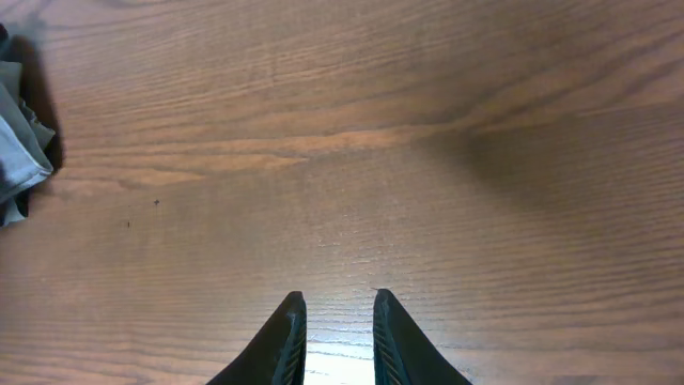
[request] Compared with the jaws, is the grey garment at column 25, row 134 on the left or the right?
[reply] Left, I think.
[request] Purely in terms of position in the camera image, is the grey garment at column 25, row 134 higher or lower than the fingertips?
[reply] In the camera image, the grey garment at column 25, row 134 appears higher than the fingertips.
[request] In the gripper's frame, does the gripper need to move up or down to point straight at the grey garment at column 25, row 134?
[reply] Move down.
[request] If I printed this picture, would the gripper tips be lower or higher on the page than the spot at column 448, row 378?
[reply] The gripper tips are higher in the picture.
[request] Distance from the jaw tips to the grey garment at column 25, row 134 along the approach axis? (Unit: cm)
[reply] Roughly 28.5 cm.
